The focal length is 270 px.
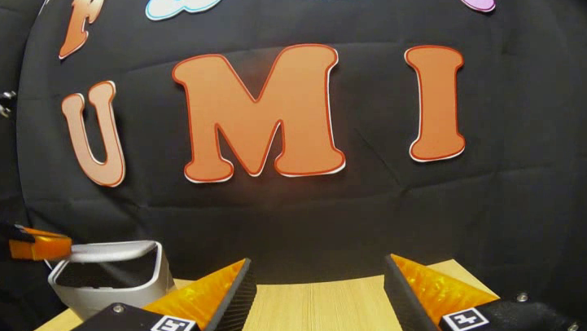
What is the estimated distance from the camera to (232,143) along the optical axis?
580 mm

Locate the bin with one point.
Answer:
[113, 270]

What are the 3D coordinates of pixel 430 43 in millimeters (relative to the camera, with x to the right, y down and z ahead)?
(336, -337, 520)

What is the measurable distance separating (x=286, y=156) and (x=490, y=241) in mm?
723

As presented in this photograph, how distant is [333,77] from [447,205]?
48.1 centimetres

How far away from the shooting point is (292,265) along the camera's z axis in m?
0.667

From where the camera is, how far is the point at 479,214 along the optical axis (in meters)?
0.625

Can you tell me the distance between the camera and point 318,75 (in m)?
0.540

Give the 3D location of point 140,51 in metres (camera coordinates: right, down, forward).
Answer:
(-0.394, -0.313, 0.525)

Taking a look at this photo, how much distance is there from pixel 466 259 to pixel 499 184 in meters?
0.294

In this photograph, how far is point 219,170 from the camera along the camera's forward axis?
0.597 meters

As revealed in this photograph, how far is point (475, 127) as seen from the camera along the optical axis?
0.566m

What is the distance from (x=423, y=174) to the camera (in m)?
0.598

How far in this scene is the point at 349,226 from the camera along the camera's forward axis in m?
0.633

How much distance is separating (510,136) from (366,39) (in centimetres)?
52.2
